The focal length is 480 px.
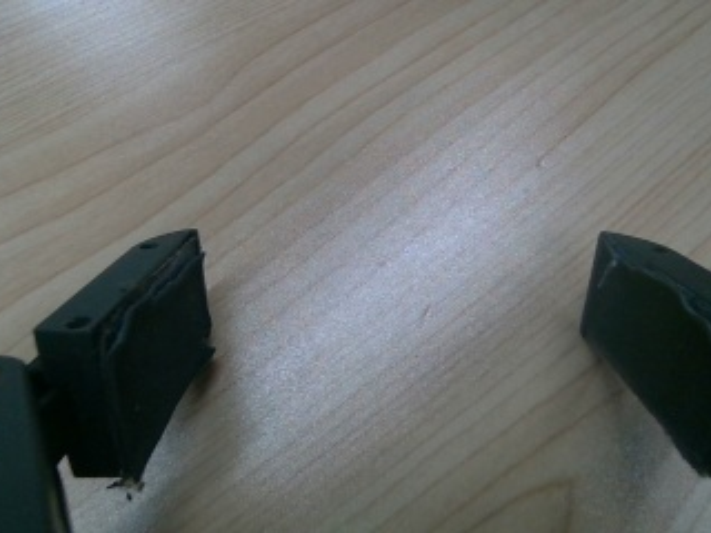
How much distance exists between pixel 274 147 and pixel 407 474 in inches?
3.25

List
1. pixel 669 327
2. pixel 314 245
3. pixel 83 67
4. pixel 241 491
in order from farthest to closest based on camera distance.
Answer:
pixel 83 67, pixel 314 245, pixel 241 491, pixel 669 327

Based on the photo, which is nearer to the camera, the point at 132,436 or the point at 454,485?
the point at 132,436

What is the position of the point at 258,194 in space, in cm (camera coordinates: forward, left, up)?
(11.7, 2.3, 1.7)

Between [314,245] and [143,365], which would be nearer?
[143,365]

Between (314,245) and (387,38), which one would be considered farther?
(387,38)

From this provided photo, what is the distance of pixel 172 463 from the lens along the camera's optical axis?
9.3cm

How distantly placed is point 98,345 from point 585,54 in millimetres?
143

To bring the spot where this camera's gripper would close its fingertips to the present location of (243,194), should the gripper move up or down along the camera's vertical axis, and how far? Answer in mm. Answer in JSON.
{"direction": "up", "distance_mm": 19}

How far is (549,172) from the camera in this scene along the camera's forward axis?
120 millimetres

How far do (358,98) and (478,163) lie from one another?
1.45 inches

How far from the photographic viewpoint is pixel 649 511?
88mm

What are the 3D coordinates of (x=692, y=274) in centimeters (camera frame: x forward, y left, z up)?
(6.6, -4.8, -0.1)

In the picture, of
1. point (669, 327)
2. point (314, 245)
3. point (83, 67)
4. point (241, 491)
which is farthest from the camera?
point (83, 67)

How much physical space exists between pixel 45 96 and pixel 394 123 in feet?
0.307

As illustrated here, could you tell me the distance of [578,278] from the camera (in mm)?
108

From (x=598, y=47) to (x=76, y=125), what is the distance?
146 mm

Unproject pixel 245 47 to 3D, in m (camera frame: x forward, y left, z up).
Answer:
(0.138, 0.031, 0.062)

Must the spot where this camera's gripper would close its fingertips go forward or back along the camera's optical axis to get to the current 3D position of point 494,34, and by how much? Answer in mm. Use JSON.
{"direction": "forward", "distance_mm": 29}

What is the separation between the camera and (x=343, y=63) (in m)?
0.135

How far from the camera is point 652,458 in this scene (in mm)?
92

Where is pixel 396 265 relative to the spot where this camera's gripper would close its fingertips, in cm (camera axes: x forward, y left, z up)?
(-0.2, 0.3, 0.2)

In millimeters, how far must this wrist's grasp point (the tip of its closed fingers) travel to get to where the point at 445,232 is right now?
13

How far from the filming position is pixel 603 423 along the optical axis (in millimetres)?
95

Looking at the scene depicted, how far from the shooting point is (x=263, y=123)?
12.6 cm

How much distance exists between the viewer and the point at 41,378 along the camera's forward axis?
0.207 ft
